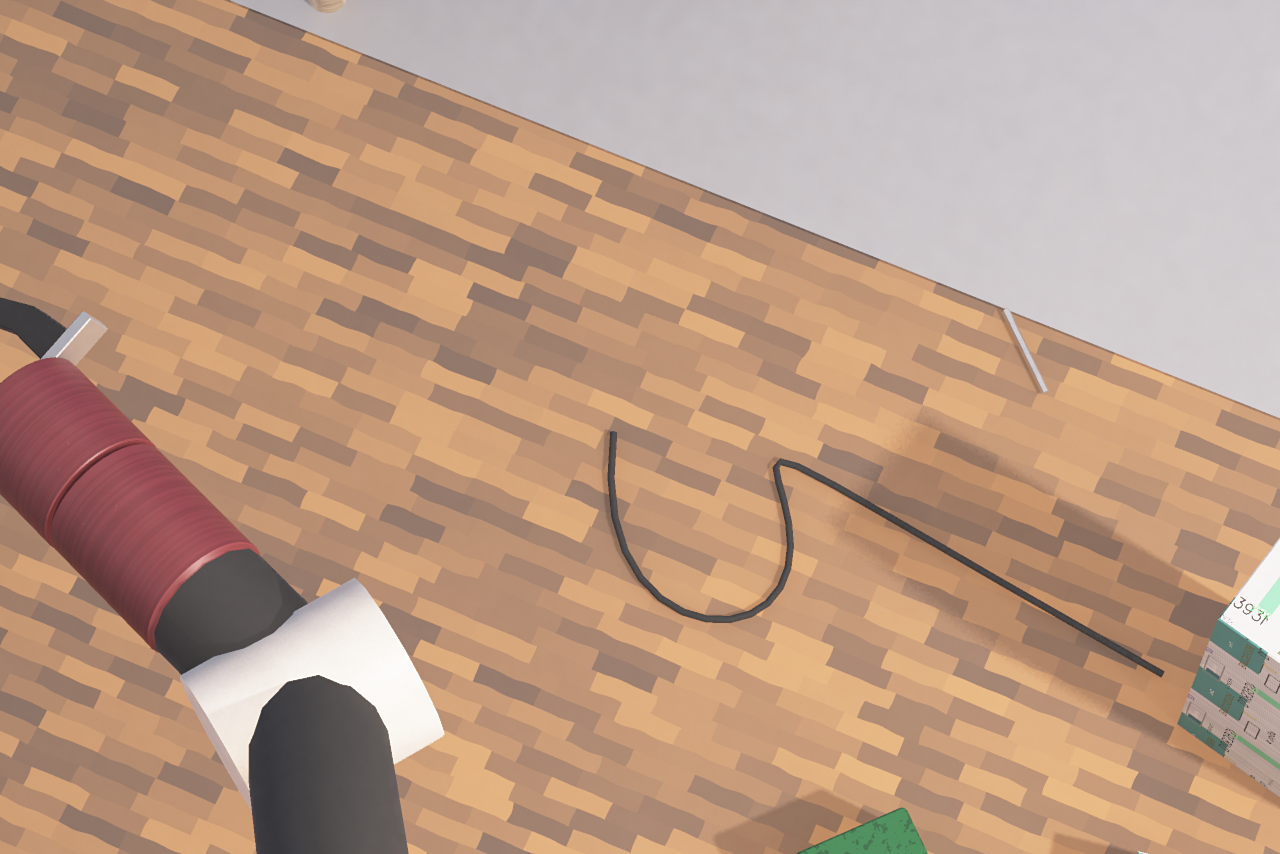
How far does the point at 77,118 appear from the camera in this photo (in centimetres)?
224.6

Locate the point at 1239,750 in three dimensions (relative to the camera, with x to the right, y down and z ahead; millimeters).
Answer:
(291, 157, 2098)

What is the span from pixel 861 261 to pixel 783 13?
93.1cm

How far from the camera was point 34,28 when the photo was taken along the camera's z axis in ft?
7.430

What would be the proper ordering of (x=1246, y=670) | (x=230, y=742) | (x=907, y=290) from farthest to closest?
(x=907, y=290) > (x=1246, y=670) > (x=230, y=742)

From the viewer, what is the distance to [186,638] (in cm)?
184.4

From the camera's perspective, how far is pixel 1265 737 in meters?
2.057

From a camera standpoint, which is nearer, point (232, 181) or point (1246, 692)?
point (1246, 692)

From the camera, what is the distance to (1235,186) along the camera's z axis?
10.080ft

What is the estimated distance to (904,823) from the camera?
6.800 feet

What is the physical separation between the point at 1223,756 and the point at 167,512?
567mm

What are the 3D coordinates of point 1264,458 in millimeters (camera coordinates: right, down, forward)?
(314, 16, 2177)

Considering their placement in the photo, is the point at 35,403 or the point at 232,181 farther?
the point at 232,181

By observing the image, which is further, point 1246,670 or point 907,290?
point 907,290

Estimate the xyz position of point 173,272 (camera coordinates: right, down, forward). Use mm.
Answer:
(-239, -79, 2216)

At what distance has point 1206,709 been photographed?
6.828ft

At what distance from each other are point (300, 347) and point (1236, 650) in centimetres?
51.6

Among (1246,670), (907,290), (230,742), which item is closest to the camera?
(230,742)

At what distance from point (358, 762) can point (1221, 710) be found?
0.501 meters

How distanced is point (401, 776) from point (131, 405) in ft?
0.788

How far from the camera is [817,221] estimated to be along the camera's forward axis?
3065 millimetres

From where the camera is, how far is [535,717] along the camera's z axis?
2.132 metres

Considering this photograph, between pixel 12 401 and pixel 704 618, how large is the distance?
0.409 meters
